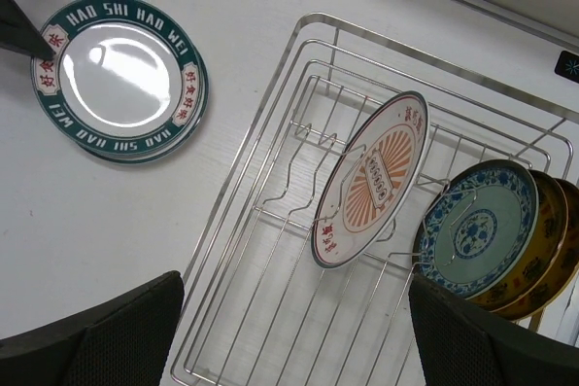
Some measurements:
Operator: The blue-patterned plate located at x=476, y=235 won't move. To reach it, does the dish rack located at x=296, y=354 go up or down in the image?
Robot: Up.
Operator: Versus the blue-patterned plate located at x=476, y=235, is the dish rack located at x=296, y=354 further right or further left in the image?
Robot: Left.
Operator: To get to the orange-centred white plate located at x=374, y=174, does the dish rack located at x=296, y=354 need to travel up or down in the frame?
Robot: Up.
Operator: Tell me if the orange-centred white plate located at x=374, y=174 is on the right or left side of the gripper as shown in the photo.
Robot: Right.
